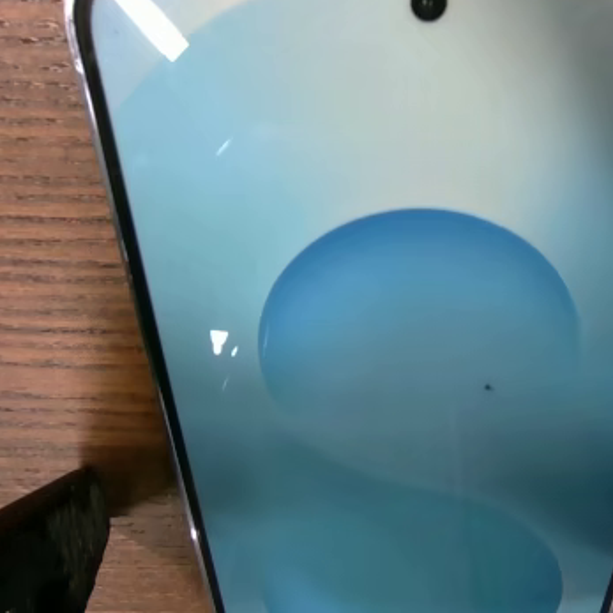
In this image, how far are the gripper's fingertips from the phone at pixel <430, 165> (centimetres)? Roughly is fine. 6 centimetres.
